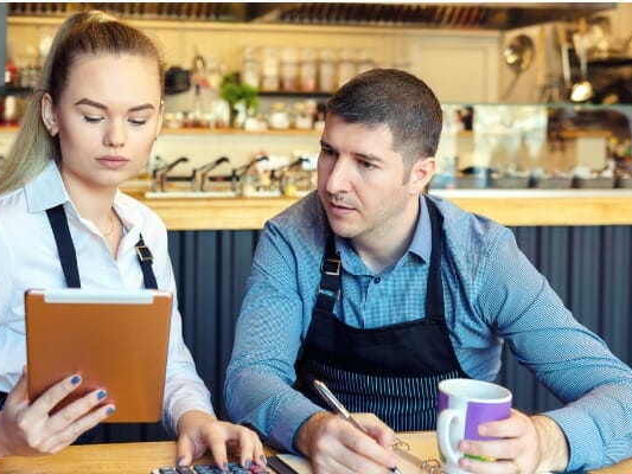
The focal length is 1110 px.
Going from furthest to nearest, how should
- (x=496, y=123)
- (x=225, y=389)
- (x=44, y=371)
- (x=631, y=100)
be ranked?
1. (x=631, y=100)
2. (x=496, y=123)
3. (x=225, y=389)
4. (x=44, y=371)

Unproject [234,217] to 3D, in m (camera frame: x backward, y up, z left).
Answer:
(-3.79, 0.07, 0.28)

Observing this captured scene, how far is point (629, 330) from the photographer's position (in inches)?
164

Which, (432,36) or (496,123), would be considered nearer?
(496,123)

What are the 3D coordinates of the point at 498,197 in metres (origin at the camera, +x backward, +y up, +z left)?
(-4.09, 0.15, -0.67)

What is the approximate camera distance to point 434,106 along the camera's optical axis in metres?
2.10

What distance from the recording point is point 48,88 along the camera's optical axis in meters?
1.94

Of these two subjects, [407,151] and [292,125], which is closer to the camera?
[407,151]

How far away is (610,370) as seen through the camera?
1.87m

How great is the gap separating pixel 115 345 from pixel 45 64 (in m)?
0.77

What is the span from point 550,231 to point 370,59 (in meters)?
3.98

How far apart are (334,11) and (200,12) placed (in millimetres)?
887

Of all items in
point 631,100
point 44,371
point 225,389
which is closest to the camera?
point 44,371

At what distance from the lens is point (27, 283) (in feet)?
6.08

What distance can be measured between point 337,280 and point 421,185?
0.24 m

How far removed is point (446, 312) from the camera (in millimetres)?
2088

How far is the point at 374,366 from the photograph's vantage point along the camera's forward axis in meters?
2.07

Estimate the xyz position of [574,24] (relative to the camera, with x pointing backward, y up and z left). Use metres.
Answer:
(-7.98, 1.53, -1.86)

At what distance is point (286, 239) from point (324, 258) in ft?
0.27

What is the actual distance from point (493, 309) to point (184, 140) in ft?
18.8

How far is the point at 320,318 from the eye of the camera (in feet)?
6.83

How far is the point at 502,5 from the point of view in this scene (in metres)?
6.16

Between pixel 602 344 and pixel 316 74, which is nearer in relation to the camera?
pixel 602 344
